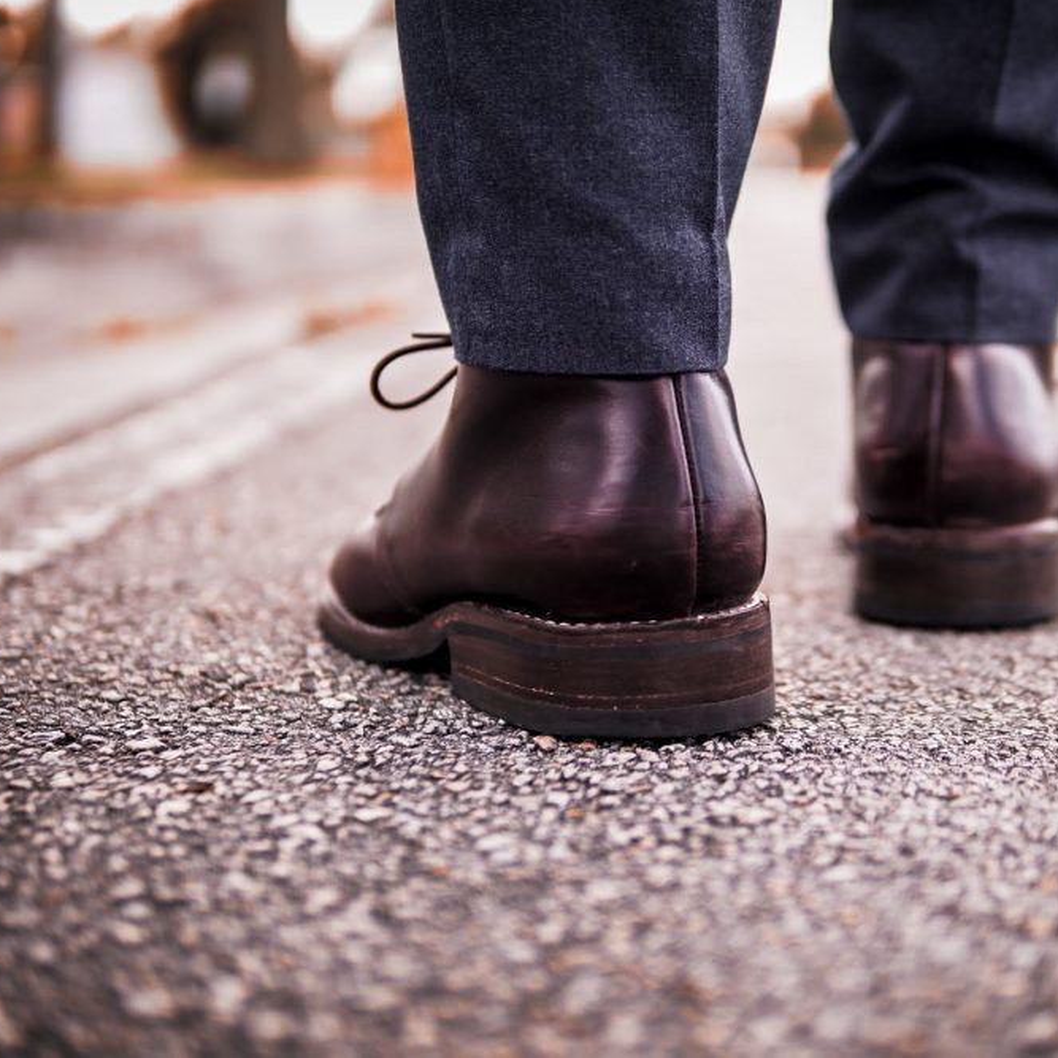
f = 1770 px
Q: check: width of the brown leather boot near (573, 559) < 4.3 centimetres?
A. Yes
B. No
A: B
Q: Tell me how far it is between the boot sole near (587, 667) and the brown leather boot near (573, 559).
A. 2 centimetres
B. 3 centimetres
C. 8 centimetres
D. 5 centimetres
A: B
